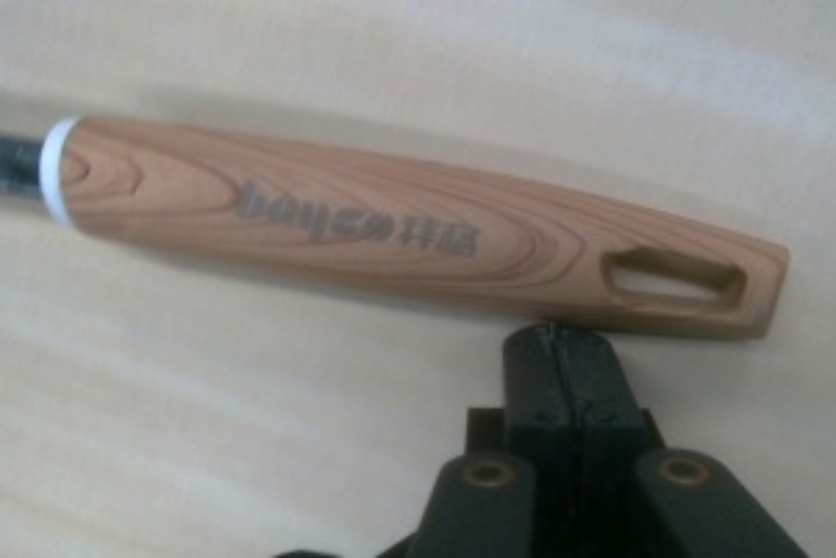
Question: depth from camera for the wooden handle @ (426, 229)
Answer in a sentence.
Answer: The camera is 0.109m from the wooden handle @ (426, 229).

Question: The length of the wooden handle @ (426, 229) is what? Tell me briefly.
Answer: Probably 0.137m.

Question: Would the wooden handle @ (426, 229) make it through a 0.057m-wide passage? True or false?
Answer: True

